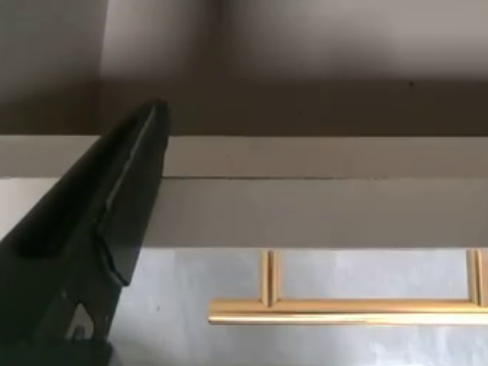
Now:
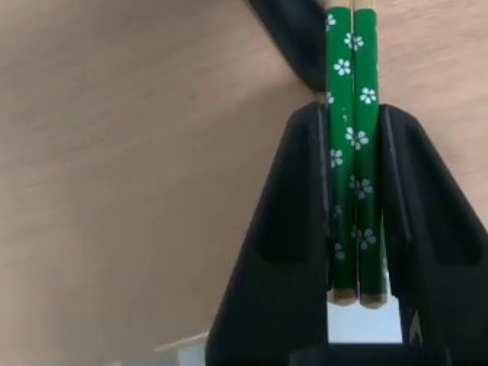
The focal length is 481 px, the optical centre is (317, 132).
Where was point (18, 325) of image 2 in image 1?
out of view
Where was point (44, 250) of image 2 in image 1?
out of view
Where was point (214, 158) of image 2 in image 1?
out of view
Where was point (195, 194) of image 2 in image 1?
out of view
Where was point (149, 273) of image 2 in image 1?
out of view
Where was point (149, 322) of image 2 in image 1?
out of view
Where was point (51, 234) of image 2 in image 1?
out of view
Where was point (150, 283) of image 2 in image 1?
out of view
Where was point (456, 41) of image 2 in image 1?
out of view
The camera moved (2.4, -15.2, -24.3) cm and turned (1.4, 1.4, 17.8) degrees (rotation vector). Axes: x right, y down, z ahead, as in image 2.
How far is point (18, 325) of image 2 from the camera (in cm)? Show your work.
Same point in image 1: out of view, so can't triangulate
Depth ≈ 15.6 cm
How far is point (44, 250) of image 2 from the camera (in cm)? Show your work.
Same point in image 1: out of view, so can't triangulate
Depth ≈ 16.3 cm
